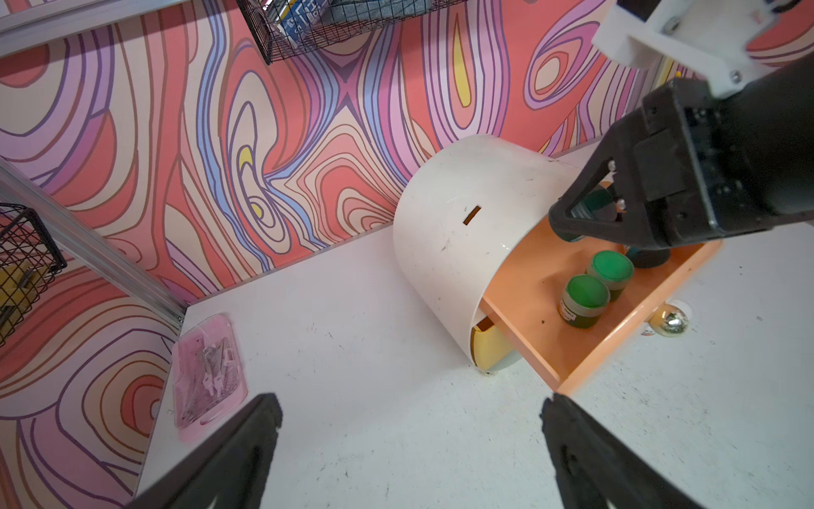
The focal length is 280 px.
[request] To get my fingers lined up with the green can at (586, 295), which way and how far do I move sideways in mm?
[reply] right by 150 millimetres
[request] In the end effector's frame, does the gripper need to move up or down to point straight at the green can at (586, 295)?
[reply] down
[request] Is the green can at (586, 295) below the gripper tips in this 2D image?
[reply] no
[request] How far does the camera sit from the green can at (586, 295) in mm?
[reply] 240 millimetres
